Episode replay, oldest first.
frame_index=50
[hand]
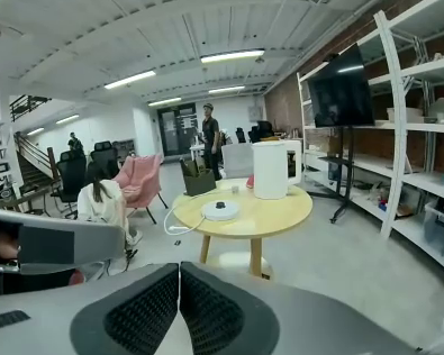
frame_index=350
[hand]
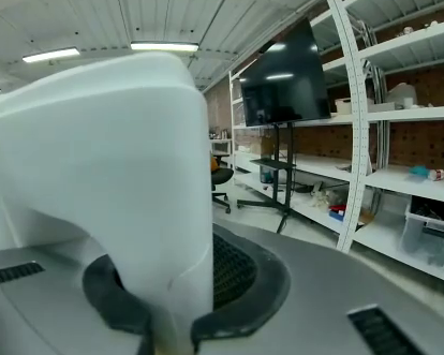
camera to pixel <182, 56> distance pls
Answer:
about 3.07m
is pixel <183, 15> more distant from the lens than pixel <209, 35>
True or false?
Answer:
false
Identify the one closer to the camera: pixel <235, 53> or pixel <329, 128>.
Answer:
pixel <329, 128>
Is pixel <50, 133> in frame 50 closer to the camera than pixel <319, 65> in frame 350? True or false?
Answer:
false
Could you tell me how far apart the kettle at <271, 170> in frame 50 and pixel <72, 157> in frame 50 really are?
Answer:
about 3.04m
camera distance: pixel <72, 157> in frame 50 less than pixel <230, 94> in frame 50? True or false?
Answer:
true
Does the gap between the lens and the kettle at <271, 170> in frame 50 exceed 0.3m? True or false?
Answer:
true
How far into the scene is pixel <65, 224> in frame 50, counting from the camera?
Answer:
about 0.07m
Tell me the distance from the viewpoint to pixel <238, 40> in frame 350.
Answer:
about 2.64m
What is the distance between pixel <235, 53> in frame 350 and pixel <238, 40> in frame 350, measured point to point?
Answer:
about 0.59m
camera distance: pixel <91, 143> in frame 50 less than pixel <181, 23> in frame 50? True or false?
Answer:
false
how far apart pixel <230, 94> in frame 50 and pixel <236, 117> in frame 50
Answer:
about 0.79m
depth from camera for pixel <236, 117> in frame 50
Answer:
about 5.81m
